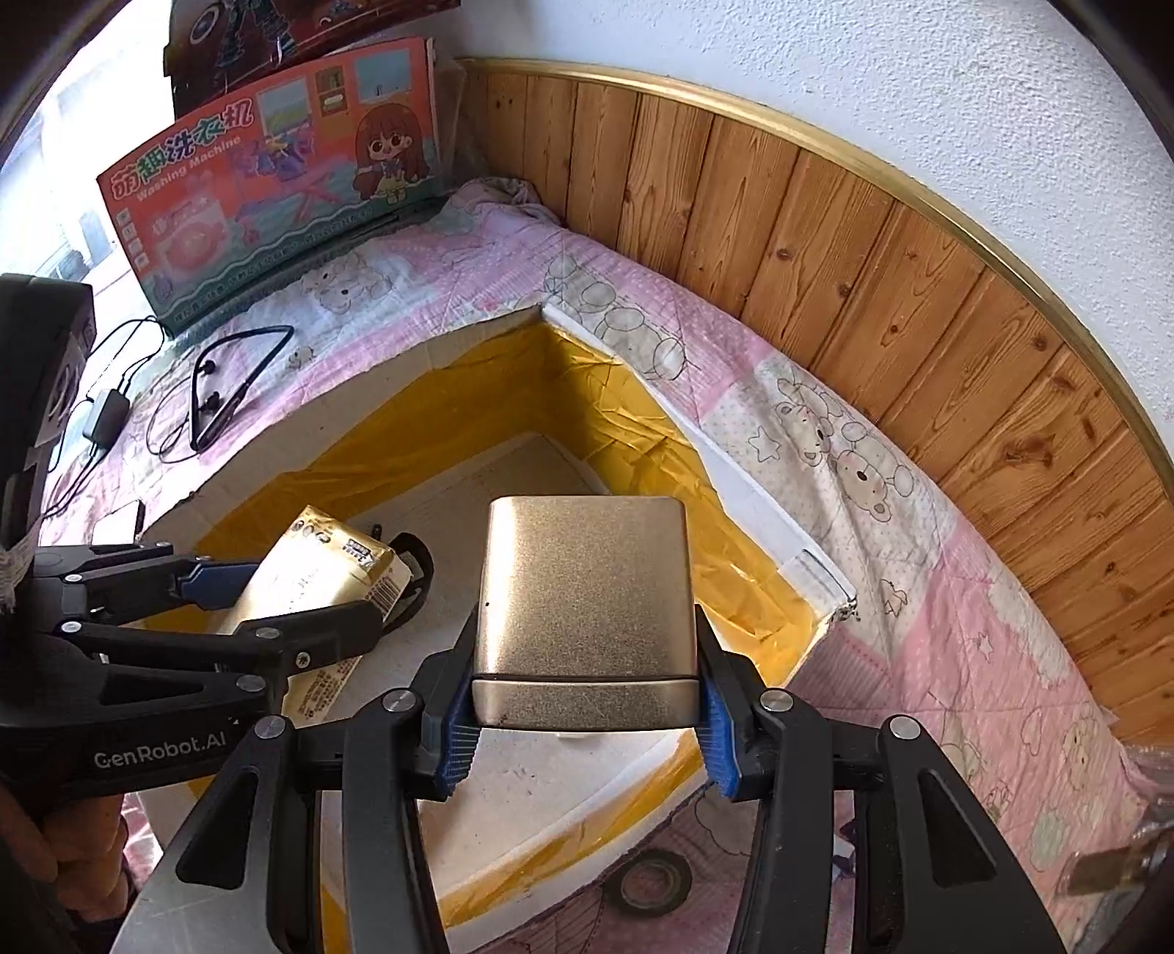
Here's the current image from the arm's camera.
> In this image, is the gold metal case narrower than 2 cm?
No.
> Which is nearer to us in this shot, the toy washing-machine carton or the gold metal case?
The gold metal case.
